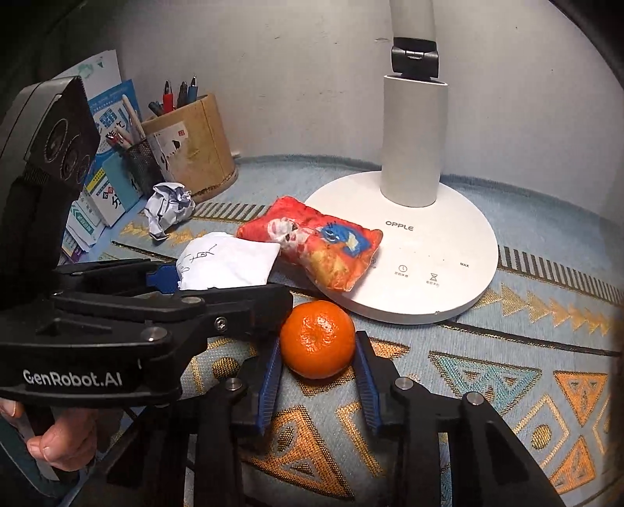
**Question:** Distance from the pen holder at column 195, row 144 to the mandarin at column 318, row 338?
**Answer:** Close to 23.5 cm.

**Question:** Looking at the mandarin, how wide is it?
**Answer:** About 3.6 cm.

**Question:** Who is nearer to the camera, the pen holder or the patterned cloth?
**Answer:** The patterned cloth.

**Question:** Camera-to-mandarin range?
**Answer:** It's about 10.5 cm away.

